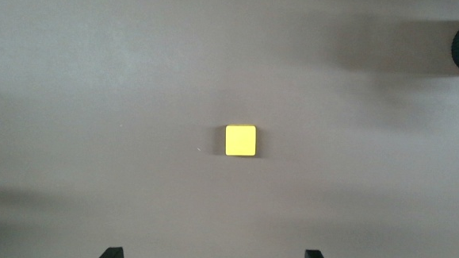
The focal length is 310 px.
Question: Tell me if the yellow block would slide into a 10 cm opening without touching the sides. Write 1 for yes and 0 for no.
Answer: 1

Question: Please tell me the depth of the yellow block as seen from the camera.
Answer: 51.5 cm

